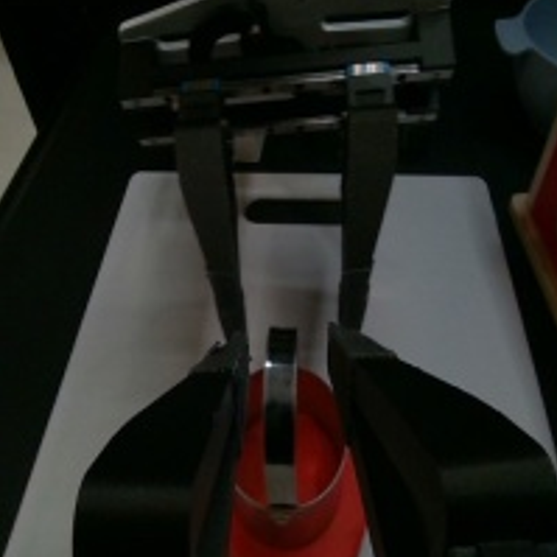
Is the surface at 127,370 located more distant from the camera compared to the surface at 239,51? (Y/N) Y.
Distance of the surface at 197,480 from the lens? 7.3 cm, roughly.
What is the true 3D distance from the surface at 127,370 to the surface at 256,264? About 10.2 cm, straight-line.
